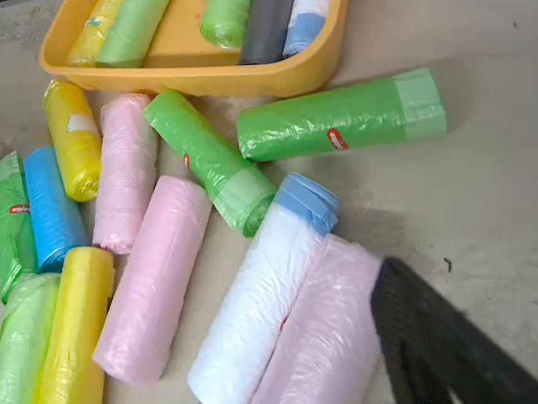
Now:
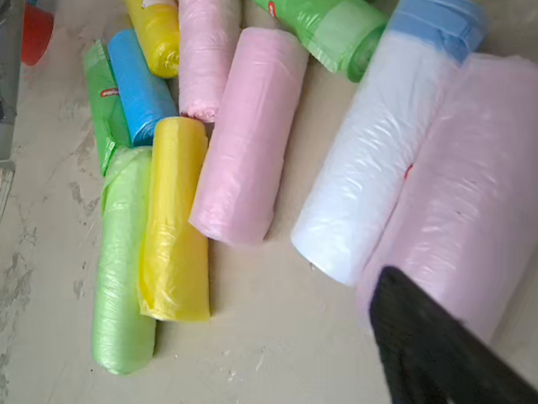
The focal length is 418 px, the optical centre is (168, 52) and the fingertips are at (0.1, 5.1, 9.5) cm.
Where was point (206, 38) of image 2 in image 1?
[126, 176]
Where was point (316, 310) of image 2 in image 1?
out of view
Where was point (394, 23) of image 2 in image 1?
[279, 198]
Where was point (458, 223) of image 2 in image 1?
[316, 374]
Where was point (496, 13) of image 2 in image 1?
[346, 198]
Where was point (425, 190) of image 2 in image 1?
[294, 343]
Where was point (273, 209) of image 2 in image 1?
[170, 348]
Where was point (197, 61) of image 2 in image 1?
[116, 196]
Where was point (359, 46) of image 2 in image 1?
[253, 210]
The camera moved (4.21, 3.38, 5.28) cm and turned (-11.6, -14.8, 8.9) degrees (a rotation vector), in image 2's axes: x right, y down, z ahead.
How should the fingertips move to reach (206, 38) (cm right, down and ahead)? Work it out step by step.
Same point in image 1: (126, 176)
Lens distortion: small, but non-square pixels can throw off triangulation
Depth by eye: about 34.0 cm
Right of the camera = (x - centre x) * depth / focal length = (206 - 168) * 34.0 / 418 = 3.1 cm
Down from the camera = (y - centre y) * depth / focal length = (38 - 52) * 34.0 / 418 = -1.1 cm
From the fingertips = (right, down, depth) - fingertips = (3.1, -1.1, 34.0) - (0.1, 5.1, 9.5) = (3.0, -6.2, 24.5) cm
Between the fingers? no
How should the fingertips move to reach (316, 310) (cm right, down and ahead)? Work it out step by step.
Same point in image 1: out of view, so can't triangulate
Depth by eye: about 24.7 cm
Right of the camera: about 8.8 cm
Down from the camera: about 14.3 cm
From the fingertips = (right, down, depth) - fingertips = (8.8, 14.3, 24.7) - (0.1, 5.1, 9.5) = (8.7, 9.2, 15.2) cm
Between the fingers? no
